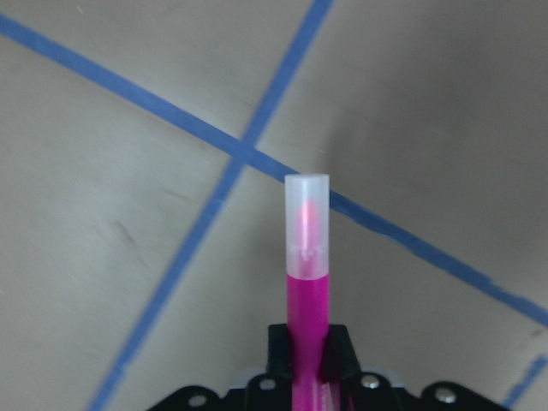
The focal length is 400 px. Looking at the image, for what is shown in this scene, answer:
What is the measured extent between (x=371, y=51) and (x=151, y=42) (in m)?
0.12

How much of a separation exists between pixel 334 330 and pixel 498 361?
0.18m

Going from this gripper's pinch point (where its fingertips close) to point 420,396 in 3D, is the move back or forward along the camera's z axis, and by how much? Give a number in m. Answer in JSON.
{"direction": "back", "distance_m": 0.049}

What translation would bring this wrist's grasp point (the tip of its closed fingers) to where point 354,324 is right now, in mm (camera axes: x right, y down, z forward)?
(38, 19, 97)

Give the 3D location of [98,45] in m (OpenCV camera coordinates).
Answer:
(-0.101, -0.090, 0.223)

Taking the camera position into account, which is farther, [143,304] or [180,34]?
[143,304]

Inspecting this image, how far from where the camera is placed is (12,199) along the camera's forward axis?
240mm

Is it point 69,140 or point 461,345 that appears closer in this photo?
point 69,140

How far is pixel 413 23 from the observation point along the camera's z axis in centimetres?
22.2

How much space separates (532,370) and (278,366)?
0.23 metres

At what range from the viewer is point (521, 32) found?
0.733 feet

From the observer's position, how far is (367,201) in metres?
0.24

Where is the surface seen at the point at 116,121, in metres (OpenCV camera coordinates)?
(-0.094, -0.049, 0.231)

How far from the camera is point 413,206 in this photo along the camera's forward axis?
242 mm

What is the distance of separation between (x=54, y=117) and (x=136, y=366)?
0.543ft

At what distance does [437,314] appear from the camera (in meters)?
0.26

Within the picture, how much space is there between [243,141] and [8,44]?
143 millimetres

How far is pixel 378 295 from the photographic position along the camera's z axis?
25.3cm

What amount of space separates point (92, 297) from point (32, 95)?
0.13 meters

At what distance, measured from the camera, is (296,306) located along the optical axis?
14.6 cm

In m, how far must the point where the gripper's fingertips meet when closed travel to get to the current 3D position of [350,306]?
0.10

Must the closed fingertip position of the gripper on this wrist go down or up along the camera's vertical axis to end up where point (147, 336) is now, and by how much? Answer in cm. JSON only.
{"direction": "down", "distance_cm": 2.8}

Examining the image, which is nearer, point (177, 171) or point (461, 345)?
point (177, 171)

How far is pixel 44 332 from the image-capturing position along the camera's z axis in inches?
10.17

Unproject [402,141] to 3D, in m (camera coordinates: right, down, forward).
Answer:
(0.074, -0.037, 0.235)
